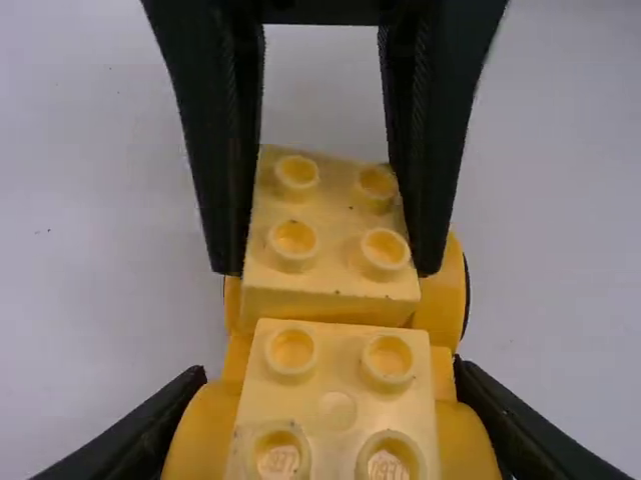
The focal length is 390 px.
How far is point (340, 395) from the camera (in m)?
0.06
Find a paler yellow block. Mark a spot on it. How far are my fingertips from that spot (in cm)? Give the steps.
Where the fingertips would meet: pixel (331, 385), depth ≈ 9.5 cm
Paler yellow block: pixel (337, 404), depth ≈ 6.2 cm
Forward = object depth - fingertip depth = 6.2 - 9.5 = -3.3 cm
Right of the fingertips ≈ 0.1 cm
Down from the fingertips ≈ -0.9 cm
Distance = sqrt(forward^2 + right^2 + down^2) = sqrt((-3.3)^2 + 0.1^2 + (-0.9)^2) = 3.4 cm
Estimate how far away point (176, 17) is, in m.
0.06
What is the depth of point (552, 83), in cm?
20.9
